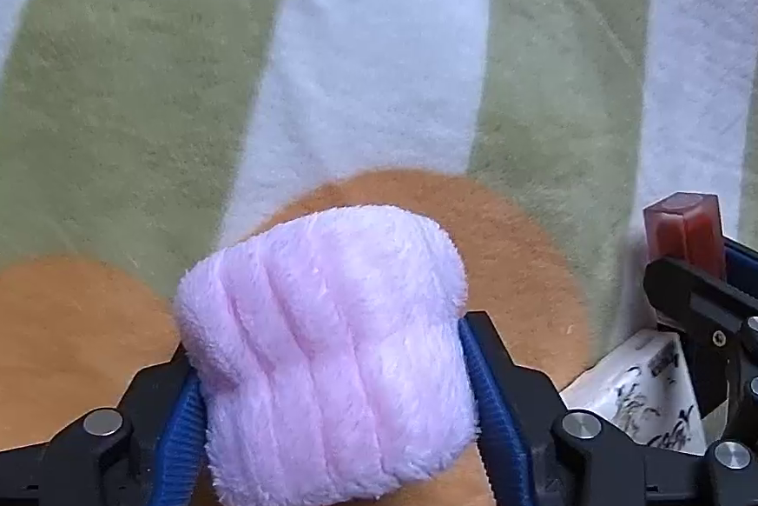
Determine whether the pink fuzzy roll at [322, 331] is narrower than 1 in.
no
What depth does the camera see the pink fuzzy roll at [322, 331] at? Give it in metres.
0.089 m
